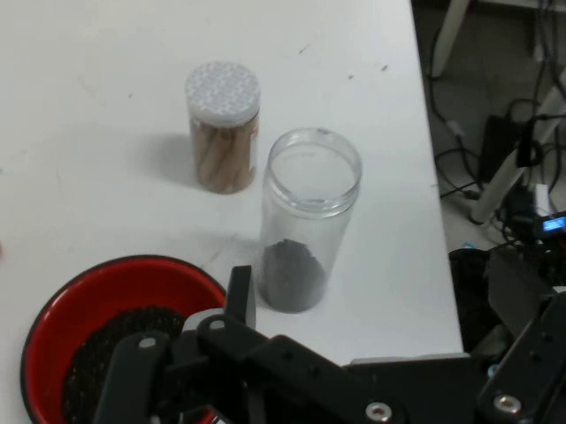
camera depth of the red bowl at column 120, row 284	0.429 m
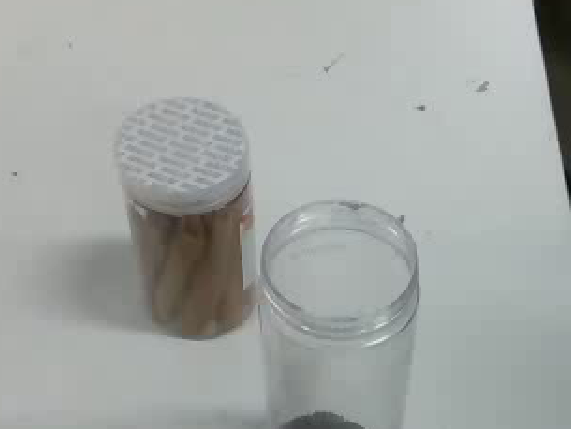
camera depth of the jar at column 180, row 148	0.543 m
